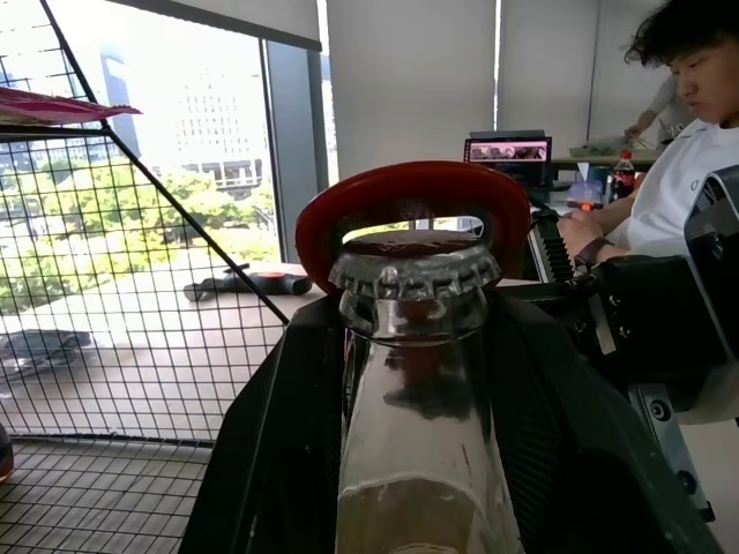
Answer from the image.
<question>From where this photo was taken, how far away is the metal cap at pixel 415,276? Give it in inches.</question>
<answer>Estimated at 3.0 in.</answer>
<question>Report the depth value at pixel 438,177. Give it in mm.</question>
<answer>It's roughly 77 mm from the lens.</answer>
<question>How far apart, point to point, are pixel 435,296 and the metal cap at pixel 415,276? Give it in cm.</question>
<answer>roughly 0.5 cm</answer>
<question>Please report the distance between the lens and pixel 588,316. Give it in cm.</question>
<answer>Depth: 15.0 cm.</answer>
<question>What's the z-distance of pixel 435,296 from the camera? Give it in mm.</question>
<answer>78 mm from the camera.</answer>
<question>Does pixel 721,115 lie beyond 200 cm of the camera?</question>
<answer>No.</answer>
